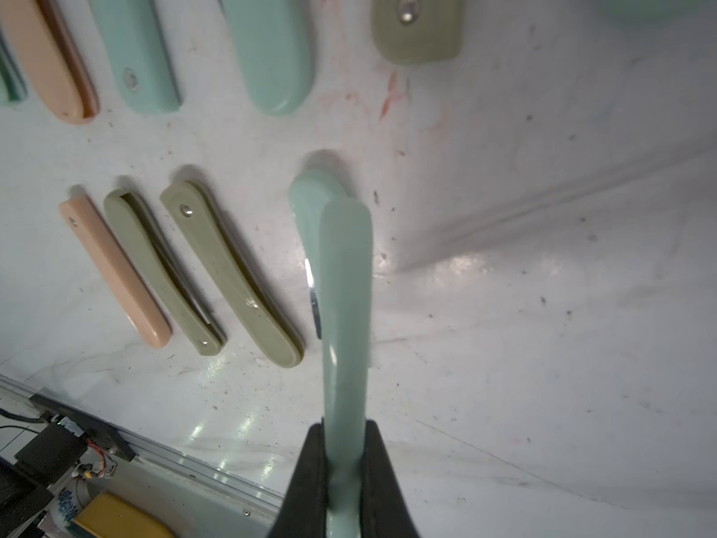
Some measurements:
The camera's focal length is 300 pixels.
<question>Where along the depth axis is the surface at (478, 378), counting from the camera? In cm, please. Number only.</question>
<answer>13.3</answer>
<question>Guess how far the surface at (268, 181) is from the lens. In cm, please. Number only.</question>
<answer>11.6</answer>
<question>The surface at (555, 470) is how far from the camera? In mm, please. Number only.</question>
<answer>148</answer>
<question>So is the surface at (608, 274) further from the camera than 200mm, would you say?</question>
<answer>No.</answer>
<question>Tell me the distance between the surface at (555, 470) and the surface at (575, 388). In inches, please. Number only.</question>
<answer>2.1</answer>
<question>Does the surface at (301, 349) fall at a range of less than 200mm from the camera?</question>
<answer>Yes.</answer>
